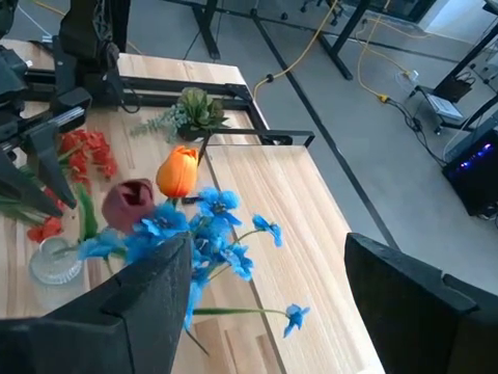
If this shot were displayed unmirrored, unlike a selfie preview, is the vase at (54, 265) on the left or right of the orange tulip at (178, 169)?
Left.
Would moving the gripper leftward in the image take it from the orange tulip at (178, 169) toward the vase at (54, 265)?
Yes.
If the photo is revealed on screen with a downward wipe, which of the vase at (54, 265) or the orange tulip at (178, 169) shows up first?
The orange tulip.
If a printer prints this photo starting from its top edge, which of the orange tulip at (178, 169) or the vase at (54, 265) gets printed first?
The orange tulip.
